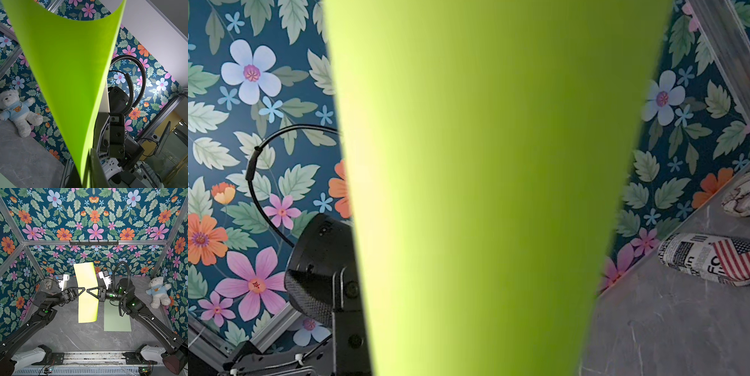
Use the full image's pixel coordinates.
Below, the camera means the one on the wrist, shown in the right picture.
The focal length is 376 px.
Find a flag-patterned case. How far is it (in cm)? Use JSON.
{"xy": [714, 258], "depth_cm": 56.8}
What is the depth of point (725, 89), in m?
0.71
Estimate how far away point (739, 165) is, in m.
0.76
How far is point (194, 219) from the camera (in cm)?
65.2
